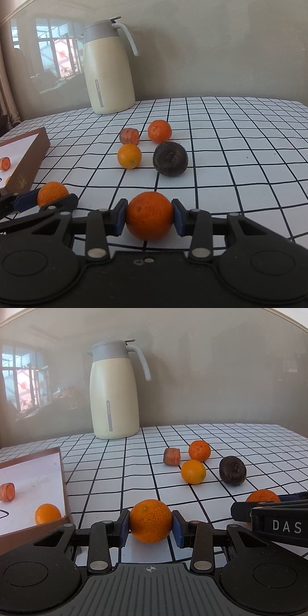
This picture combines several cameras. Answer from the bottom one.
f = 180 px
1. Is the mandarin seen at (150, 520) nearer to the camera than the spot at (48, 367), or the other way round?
mandarin seen at (150, 520)
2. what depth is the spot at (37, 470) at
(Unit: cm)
27.2
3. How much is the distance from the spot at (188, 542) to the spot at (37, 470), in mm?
293
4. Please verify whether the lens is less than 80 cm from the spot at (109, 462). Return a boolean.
true
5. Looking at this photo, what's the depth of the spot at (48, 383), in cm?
49.2
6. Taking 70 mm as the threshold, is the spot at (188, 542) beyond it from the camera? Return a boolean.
true
